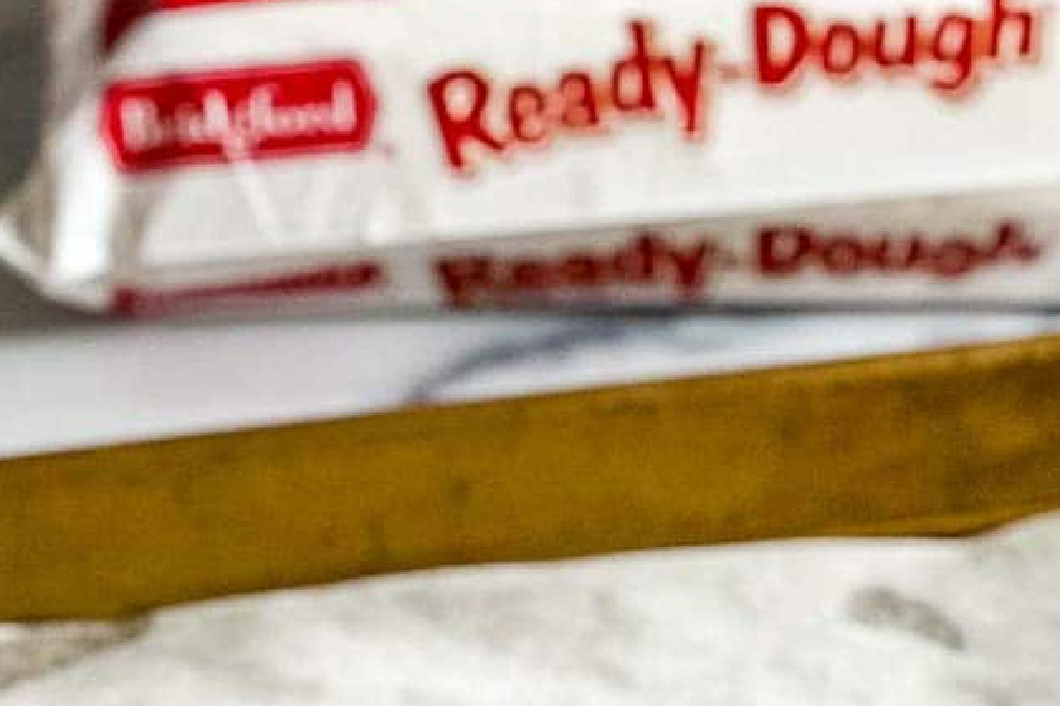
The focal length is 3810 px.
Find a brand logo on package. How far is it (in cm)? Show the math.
Location: (238, 114)
Endpoints: (103, 126), (376, 103)
Size in the image = √((376 − 103)² + (126 − 103)²) = 274 px
Actual size ≈ 4.7 cm
Depth = focal length × actual size / size in the image = 3810 × 4.7 / 274 = 65.4 cm
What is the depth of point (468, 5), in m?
0.640
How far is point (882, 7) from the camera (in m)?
0.640
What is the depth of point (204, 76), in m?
0.645
